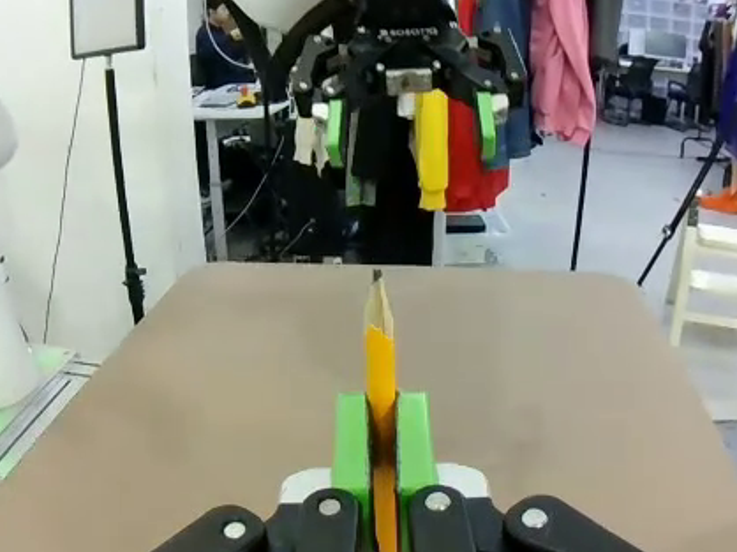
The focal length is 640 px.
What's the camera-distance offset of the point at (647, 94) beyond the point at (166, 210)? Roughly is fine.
3.5 m, approximately.
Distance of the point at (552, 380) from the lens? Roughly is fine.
The depth is 0.6 m.
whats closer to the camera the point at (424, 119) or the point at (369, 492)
The closer one is the point at (369, 492).
